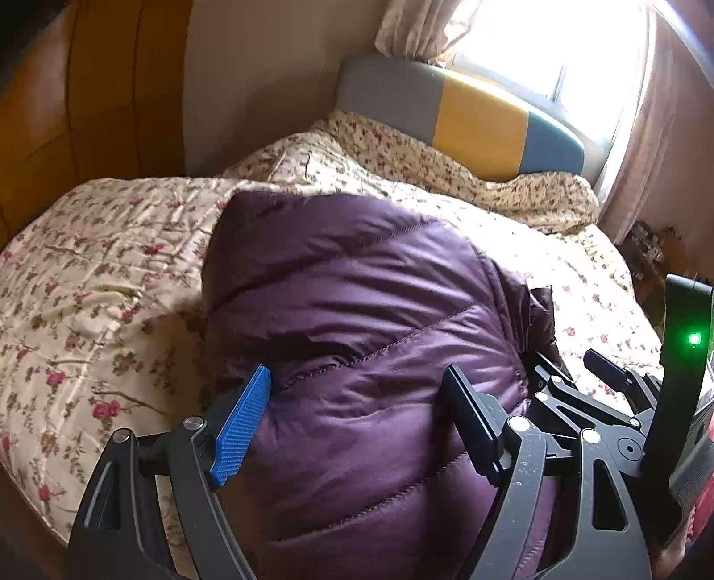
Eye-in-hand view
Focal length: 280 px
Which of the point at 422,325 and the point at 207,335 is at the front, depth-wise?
the point at 422,325
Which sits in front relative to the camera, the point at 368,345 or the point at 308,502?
the point at 308,502
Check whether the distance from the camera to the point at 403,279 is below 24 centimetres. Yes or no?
yes
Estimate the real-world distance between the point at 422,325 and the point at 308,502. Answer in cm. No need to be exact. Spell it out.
nine centimetres
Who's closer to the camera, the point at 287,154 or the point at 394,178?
the point at 287,154
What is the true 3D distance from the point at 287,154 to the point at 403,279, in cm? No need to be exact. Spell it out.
fifty-nine centimetres
